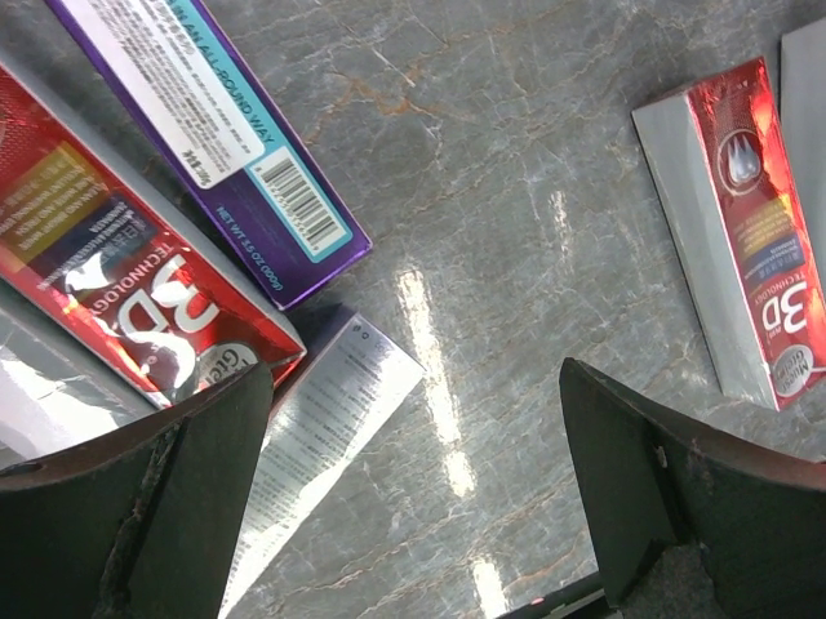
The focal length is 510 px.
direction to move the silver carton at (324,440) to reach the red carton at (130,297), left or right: left
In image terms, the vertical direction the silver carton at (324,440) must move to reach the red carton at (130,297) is up.
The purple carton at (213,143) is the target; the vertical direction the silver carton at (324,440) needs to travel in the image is up.
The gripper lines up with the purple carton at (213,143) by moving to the left.
